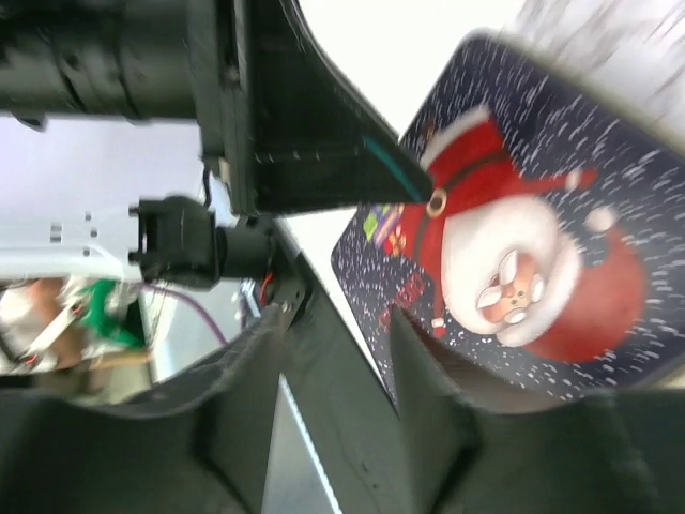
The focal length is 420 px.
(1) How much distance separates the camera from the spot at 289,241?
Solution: approximately 464 millimetres
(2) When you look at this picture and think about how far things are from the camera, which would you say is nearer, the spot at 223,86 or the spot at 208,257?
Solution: the spot at 223,86
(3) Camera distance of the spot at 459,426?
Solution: approximately 65 millimetres
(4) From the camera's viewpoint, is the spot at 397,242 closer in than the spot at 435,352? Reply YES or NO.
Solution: NO
